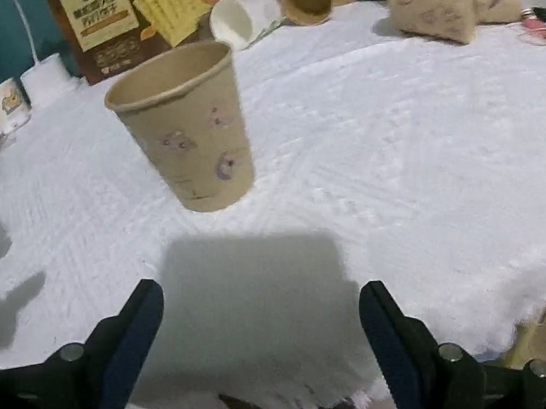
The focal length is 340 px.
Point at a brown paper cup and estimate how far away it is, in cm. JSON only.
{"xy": [176, 103], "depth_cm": 14.6}
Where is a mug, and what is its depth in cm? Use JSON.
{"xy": [5, 110], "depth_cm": 48.8}
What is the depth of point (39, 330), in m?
0.165
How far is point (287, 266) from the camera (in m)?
0.159
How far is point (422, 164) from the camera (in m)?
0.180
